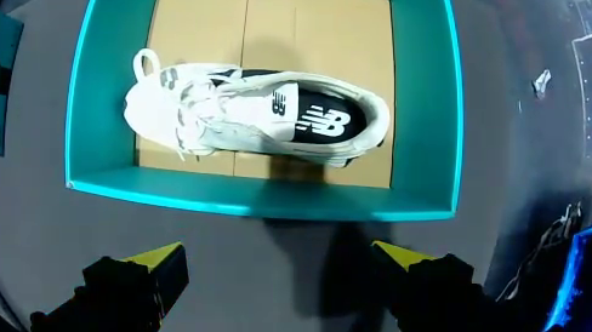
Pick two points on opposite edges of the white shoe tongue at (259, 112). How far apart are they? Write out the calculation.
Real size ≈ 6.6 cm
Opposite edges: (225, 112), (297, 112)
Size in pixels = 297 − 225 = 72 px
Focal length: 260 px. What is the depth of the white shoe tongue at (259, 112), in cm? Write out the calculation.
Distance = focal length × real size ÷ size in pixels = 260 × 6.6 ÷ 72 = 23.8 cm
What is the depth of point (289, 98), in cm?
22.1
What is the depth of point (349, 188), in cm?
29.8
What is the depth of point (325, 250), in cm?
33.1
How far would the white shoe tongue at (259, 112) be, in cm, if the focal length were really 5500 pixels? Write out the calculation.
Distance = focal length × real size ÷ size in pixels = 5500 × 6.6 ÷ 72 = 504.2 cm
